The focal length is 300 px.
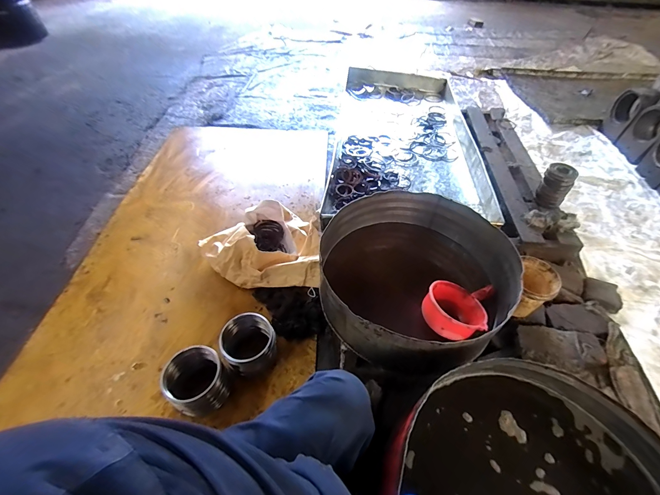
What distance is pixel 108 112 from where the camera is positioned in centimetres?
211.8

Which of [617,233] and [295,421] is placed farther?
[617,233]

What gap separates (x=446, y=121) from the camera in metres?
1.724

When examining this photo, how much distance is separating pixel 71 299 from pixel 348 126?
1.614 meters

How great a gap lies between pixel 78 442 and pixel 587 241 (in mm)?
1779

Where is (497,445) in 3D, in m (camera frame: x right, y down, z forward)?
(0.347, 0.411, 0.621)

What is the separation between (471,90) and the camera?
2.240 metres

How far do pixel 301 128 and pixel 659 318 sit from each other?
190.5 cm

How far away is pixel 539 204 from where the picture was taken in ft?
4.326

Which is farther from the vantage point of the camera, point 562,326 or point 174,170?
point 174,170

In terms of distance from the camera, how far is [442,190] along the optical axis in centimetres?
138.0

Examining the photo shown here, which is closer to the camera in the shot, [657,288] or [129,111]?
[657,288]

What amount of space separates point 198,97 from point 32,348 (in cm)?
173.3

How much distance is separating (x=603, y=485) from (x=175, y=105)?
256.5 cm

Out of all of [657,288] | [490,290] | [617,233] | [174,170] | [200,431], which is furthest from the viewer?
[174,170]

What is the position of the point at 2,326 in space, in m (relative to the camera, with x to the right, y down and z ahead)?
(-1.372, 0.331, 1.257)

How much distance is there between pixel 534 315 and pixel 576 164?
1.191m

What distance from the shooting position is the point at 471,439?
630mm

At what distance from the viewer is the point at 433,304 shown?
2.682 feet

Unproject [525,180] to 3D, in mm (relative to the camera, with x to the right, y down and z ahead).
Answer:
(956, -330, 1466)

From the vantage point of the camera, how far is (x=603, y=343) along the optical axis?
1.014 metres

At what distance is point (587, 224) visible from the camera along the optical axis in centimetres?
142.0

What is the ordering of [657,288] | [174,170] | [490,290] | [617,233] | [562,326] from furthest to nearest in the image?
[174,170]
[617,233]
[657,288]
[562,326]
[490,290]
